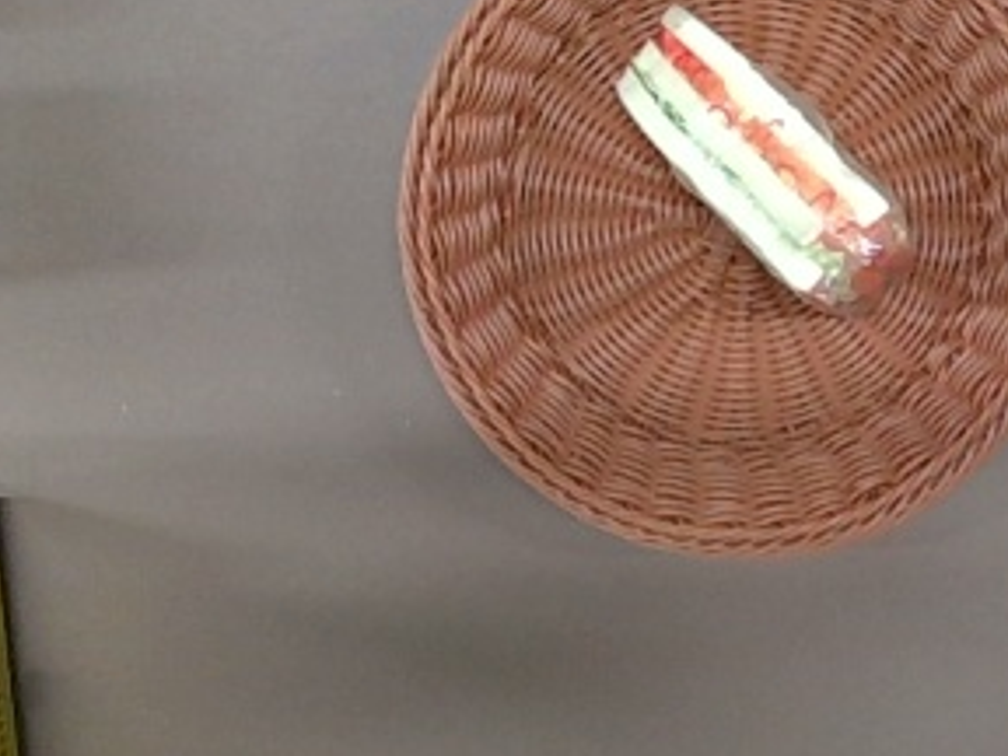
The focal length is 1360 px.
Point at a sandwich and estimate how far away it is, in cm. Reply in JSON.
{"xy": [754, 155], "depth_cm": 52.6}
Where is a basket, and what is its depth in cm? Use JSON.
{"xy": [568, 379], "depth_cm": 63.3}
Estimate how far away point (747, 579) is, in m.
0.663
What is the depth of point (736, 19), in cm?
60.1
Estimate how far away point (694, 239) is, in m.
0.623
